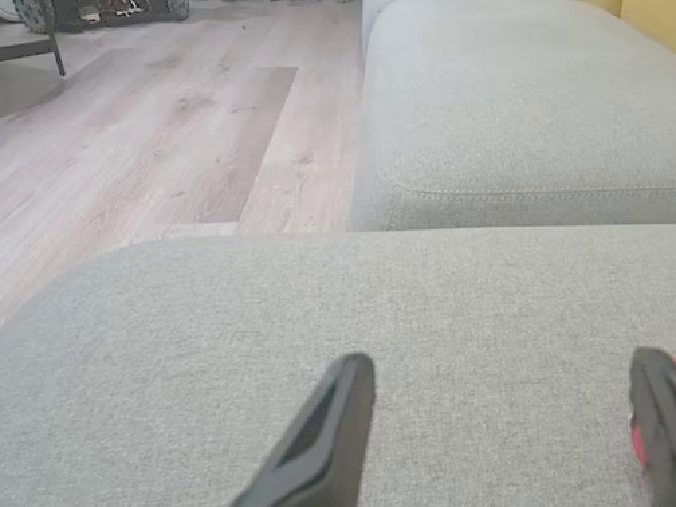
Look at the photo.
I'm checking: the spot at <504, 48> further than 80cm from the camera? Yes.
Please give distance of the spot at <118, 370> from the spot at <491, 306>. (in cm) 21.2cm.
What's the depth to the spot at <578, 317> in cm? 36.7cm.
